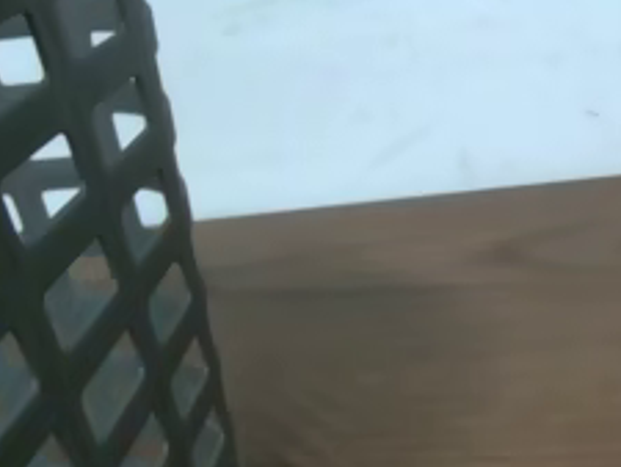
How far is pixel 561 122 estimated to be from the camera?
57.0 centimetres

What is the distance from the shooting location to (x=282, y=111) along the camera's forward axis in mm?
608

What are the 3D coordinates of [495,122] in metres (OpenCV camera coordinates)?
(0.120, -0.072, 0.580)

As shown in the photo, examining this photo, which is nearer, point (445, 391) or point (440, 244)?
point (445, 391)

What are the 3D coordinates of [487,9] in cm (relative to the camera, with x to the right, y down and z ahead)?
(10.8, -13.6, 55.2)

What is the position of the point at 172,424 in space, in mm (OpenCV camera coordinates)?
(-34, 49, 238)

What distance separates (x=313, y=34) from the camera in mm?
584

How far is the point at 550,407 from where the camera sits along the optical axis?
37.2 centimetres

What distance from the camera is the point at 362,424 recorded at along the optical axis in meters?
0.394

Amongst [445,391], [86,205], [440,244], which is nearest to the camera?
[86,205]

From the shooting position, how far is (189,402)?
0.251 meters

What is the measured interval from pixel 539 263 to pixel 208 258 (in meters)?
0.212

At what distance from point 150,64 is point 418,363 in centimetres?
24.0

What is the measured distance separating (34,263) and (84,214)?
0.021 m

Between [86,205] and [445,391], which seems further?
[445,391]

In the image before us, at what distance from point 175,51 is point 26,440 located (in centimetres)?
46.1

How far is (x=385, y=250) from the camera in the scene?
1.797 ft

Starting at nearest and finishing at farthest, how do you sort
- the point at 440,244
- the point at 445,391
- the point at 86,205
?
the point at 86,205
the point at 445,391
the point at 440,244

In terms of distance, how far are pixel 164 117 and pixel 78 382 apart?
2.83 inches

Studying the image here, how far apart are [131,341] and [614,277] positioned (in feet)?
1.025

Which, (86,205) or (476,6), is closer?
(86,205)

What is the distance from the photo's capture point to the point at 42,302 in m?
0.184

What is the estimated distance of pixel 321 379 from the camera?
1.425ft
